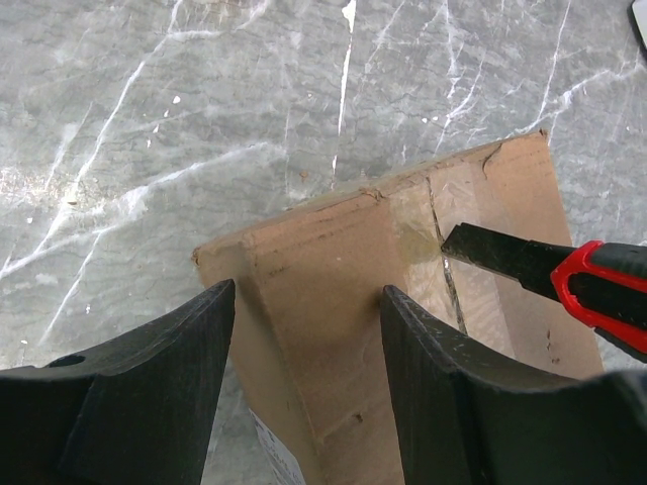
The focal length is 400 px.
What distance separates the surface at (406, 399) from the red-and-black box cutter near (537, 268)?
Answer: 3.6 inches
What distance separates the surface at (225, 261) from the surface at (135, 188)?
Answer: 3.4 inches
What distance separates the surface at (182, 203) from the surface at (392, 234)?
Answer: 4.9 inches
